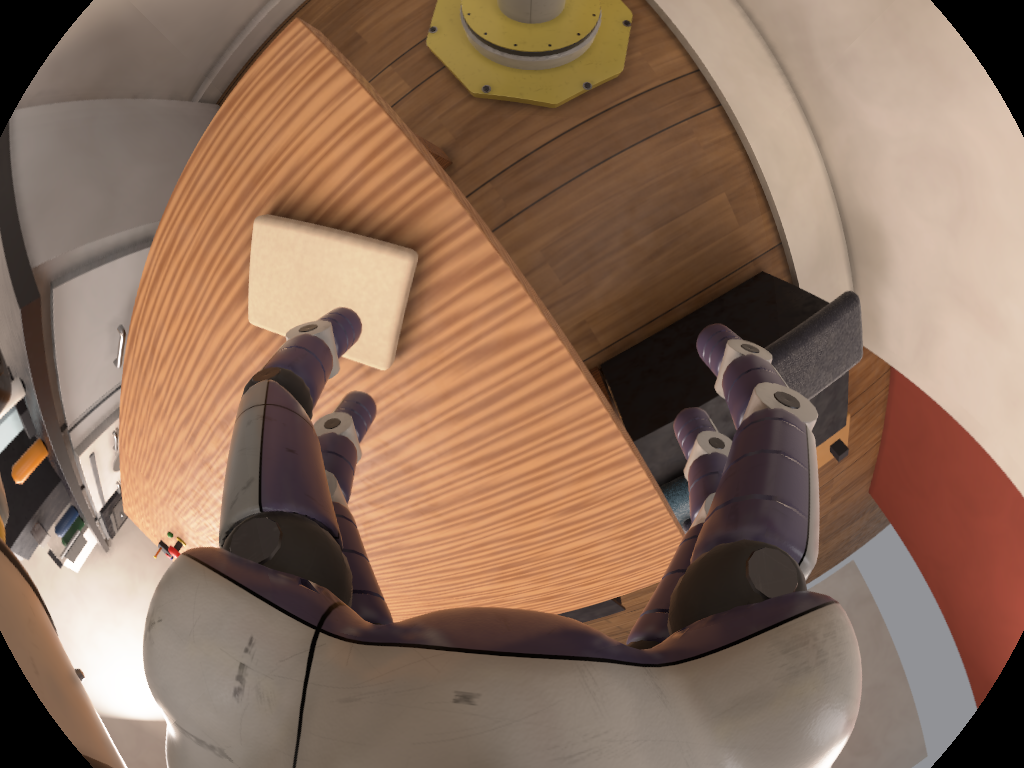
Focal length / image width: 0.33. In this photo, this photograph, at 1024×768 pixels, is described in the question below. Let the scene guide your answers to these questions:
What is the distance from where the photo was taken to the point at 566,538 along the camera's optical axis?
1.557 feet

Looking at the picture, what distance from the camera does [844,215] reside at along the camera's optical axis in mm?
708

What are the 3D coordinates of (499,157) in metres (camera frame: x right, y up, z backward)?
(-0.036, 0.644, -0.828)

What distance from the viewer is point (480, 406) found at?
1.177ft

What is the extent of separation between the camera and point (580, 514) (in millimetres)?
444

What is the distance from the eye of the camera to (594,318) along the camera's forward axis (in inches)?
41.99

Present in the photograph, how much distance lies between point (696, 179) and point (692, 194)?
5.3 centimetres

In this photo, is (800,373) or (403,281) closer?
(403,281)

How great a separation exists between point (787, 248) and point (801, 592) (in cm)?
131.5

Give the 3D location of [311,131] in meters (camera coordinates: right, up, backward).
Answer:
(-0.185, 0.233, -0.216)

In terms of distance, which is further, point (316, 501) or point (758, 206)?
point (758, 206)

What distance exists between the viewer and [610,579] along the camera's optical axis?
546mm

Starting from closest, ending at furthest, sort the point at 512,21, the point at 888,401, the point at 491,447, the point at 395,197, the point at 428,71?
1. the point at 395,197
2. the point at 491,447
3. the point at 512,21
4. the point at 428,71
5. the point at 888,401

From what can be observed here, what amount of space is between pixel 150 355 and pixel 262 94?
17.95 inches

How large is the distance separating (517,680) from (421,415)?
14.01 inches

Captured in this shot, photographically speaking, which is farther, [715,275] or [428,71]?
[715,275]

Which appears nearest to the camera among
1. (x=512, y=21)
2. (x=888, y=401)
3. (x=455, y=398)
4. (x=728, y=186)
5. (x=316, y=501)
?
(x=316, y=501)

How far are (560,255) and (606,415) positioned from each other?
0.742 metres

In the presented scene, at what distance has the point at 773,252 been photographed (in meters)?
0.895

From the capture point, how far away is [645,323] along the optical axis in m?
1.065

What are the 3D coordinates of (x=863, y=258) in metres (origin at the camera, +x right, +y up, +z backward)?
(1.297, 0.463, -0.719)

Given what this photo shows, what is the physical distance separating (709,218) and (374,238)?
3.398ft

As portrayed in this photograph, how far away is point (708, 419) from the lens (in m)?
0.194
